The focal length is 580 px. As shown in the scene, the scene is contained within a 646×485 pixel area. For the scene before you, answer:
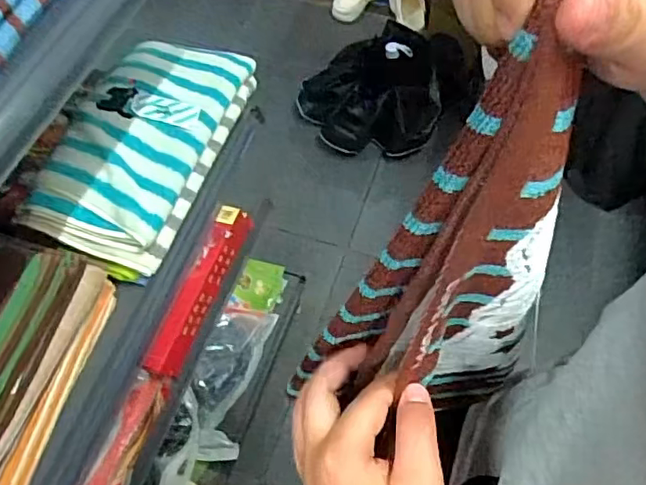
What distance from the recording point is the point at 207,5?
6.432 feet

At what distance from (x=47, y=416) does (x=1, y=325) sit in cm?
11.4

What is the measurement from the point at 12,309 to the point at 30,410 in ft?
0.34

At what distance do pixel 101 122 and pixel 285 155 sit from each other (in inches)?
36.76

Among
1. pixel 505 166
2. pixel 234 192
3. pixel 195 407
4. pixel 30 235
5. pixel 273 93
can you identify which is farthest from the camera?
pixel 273 93

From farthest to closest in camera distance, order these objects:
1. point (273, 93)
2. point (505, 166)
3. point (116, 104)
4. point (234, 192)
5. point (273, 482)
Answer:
point (273, 93)
point (234, 192)
point (273, 482)
point (116, 104)
point (505, 166)

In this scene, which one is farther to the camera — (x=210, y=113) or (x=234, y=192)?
(x=234, y=192)

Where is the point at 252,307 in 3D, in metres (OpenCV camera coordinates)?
(-0.153, 0.138, 1.242)

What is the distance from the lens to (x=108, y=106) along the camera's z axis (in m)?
0.74

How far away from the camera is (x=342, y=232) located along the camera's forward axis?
61.04 inches

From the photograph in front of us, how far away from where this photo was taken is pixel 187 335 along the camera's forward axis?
0.86 metres

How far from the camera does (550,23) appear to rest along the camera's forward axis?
0.617ft

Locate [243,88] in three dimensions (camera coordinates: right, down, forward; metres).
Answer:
(-0.115, -0.224, 0.834)

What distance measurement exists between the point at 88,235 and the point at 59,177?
0.268 ft

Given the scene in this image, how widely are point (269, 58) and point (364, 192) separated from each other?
645 millimetres

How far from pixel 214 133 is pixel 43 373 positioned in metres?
0.37

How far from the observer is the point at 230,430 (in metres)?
1.08

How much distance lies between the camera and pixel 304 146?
5.542 ft

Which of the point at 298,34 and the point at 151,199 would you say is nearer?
the point at 151,199

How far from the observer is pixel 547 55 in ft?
0.64

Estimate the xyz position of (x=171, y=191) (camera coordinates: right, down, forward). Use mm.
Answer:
(-186, -63, 706)

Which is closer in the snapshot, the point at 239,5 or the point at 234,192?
the point at 234,192

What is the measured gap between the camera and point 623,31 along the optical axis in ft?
0.61
